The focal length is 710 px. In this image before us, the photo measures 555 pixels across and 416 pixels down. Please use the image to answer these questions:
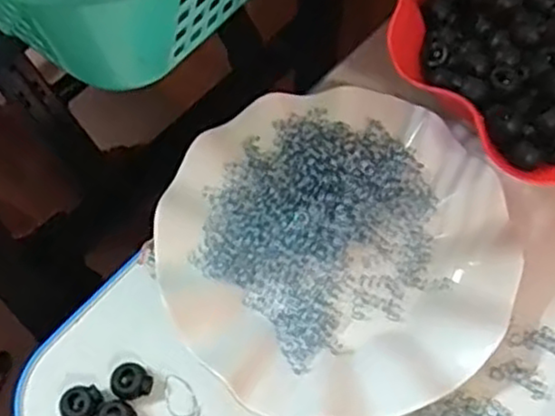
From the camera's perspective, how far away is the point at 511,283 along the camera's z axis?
358mm

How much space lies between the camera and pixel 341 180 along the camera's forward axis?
383 millimetres

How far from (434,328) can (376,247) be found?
53 millimetres

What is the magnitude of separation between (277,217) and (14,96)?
0.698ft

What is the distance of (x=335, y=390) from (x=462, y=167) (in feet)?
0.48

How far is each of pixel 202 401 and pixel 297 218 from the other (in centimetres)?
10.5

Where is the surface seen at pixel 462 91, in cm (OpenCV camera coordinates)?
(9.4, -6.0, 36.3)

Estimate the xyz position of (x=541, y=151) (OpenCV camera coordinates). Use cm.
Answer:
(13.1, -2.8, 35.3)

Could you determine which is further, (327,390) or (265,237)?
(265,237)

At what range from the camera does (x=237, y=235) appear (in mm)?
380

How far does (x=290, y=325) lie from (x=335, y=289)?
0.03 m

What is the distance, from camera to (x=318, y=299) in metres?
0.37

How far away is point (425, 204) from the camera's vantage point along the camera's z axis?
0.39 meters

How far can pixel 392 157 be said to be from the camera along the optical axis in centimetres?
39.8

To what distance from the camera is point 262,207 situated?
388 millimetres

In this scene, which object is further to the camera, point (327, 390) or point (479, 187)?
point (479, 187)

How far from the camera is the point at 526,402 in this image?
0.35m

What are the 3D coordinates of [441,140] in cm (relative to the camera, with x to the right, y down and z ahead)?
(9.2, -3.8, 40.0)

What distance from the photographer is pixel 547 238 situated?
0.40 m

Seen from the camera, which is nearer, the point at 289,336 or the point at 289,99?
the point at 289,336

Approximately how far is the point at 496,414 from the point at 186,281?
6.57 inches
